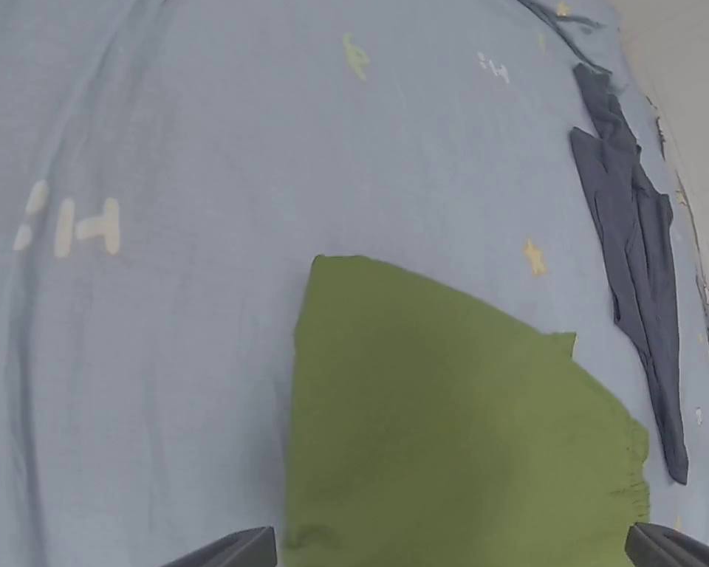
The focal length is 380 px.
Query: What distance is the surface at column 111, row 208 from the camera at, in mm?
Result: 173 mm.
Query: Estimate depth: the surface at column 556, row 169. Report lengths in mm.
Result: 406 mm.
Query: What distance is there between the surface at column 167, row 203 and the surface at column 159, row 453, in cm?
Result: 11.5 cm.
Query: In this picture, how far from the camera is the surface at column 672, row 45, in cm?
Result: 81.4 cm.
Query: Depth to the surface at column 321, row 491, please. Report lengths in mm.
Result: 147 mm.
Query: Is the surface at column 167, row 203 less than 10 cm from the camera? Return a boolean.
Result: False
